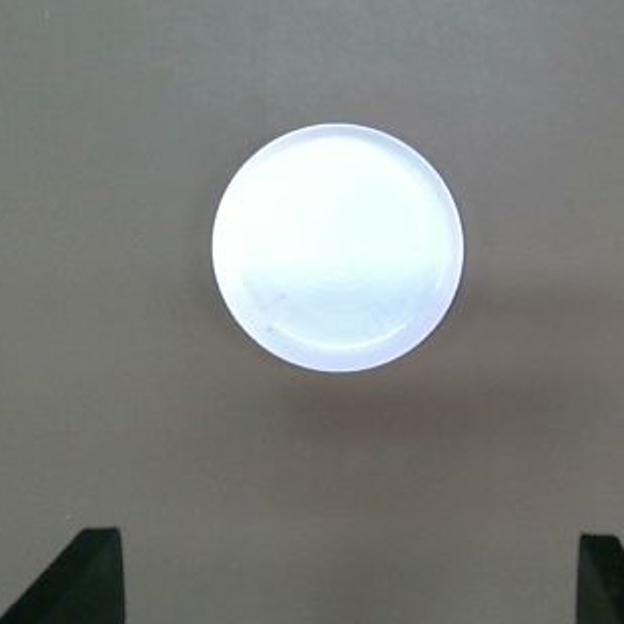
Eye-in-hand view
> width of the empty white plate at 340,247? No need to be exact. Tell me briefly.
In reality, the empty white plate at 340,247 is 19 cm wide.
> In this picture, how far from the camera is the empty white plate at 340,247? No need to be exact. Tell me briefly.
From the viewpoint of this photo, the empty white plate at 340,247 is 59 cm away.
